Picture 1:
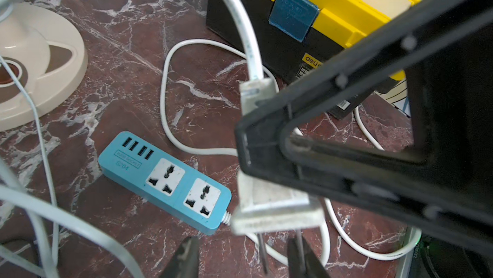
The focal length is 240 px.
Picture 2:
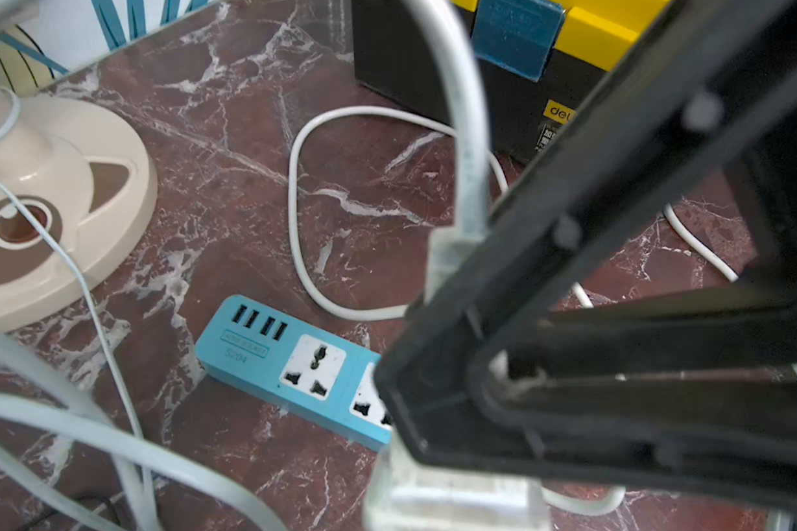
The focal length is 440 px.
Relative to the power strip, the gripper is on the right.
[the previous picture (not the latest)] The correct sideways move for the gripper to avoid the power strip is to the right.
